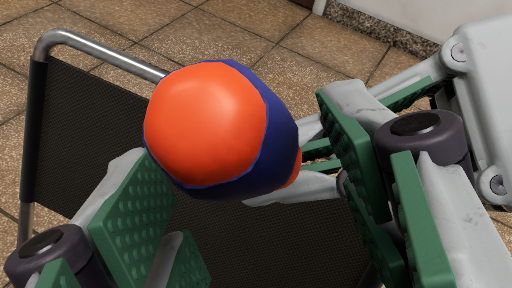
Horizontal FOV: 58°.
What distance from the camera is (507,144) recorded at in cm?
18.3

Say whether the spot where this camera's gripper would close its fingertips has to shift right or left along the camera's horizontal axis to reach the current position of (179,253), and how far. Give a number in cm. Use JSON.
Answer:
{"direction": "left", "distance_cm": 2.4}

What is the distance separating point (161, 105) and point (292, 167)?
0.048m

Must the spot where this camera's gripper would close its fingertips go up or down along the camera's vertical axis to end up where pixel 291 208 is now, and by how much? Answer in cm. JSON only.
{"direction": "down", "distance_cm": 4.5}

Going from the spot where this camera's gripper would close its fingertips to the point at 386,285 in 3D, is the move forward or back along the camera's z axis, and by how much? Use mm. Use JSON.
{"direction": "back", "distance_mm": 18}

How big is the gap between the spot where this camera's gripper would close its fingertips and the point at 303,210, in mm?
344

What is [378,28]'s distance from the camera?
207.9 centimetres

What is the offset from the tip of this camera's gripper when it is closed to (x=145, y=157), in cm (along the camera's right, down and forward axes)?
(-3.2, -1.7, 0.3)

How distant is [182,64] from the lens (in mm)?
1684

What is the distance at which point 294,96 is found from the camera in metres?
1.675

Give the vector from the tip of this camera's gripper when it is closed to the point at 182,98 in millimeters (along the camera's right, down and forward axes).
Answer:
(-13, -28, -51)

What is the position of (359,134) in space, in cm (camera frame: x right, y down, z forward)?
(2.1, -0.2, 9.2)

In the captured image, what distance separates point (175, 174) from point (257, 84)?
0.022 m

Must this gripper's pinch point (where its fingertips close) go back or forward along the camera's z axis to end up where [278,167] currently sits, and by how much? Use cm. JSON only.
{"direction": "back", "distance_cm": 3.5}

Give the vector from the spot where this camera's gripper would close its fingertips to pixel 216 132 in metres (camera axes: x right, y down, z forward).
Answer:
(-0.008, -0.022, -0.053)

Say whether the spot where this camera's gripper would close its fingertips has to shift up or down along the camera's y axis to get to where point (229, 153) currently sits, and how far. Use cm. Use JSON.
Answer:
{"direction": "up", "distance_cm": 1.9}

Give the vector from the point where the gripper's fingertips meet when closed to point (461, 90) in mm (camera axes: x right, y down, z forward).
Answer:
(85, -43, 65)

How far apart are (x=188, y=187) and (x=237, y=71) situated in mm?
22

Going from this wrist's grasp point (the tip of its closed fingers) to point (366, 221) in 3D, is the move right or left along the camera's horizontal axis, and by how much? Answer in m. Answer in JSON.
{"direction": "right", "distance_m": 0.027}

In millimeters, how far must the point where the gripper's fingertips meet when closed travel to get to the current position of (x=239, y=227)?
378
